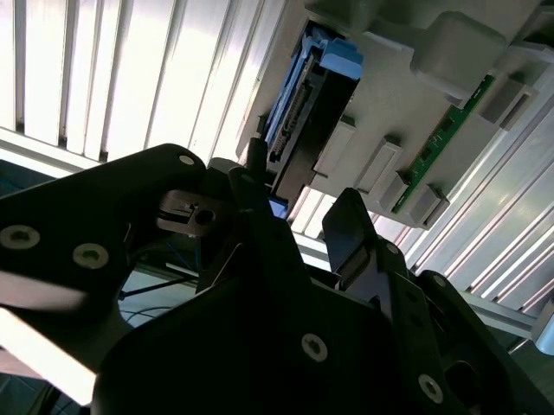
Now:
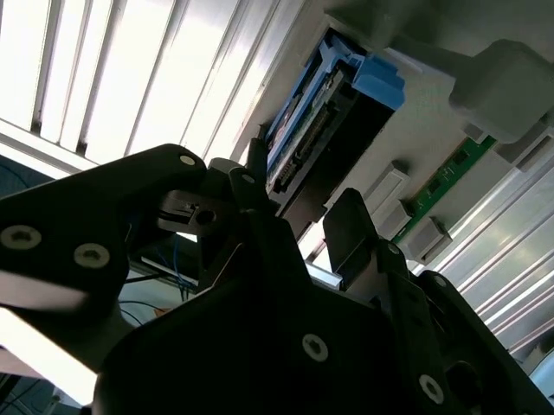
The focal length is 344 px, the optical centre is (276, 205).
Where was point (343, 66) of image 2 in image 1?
[314, 50]
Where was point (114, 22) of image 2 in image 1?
[121, 39]
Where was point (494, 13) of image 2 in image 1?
out of view
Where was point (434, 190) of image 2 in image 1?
[426, 157]
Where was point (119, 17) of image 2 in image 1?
[124, 35]
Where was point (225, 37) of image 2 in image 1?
[219, 42]
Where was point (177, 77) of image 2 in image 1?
[181, 82]
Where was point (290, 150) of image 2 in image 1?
[280, 127]
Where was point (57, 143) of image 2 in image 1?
[82, 154]
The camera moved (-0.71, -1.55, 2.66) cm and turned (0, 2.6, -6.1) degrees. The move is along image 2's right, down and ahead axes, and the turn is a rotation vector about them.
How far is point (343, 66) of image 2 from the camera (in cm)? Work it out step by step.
Same point in image 1: (314, 50)
Lens distortion: small
Corrected for the turn = (314, 50) rotated by (0, -2.6, 6.1) degrees = (314, 55)
Parallax in x = 314 - 343 = -29 px
Pixels from centre = 314 - 276 = 38 px
Depth = (focal length * move right - pixels from centre * move ahead) / parallax = (344 * (-0.71) - 38 * 2.66) / (-29) = (-244.24 - 101.08) / (-29) = -345.32 / (-29) = 11.9 cm
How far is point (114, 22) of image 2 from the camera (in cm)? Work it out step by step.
Same point in image 1: (121, 39)
Lens distortion: small
Corrected for the turn = (121, 39) rotated by (0, -2.6, 6.1) degrees = (121, 19)
Parallax in x = 121 - 114 = 7 px, too small to triangulate
Depth by eye: about 24.7 cm
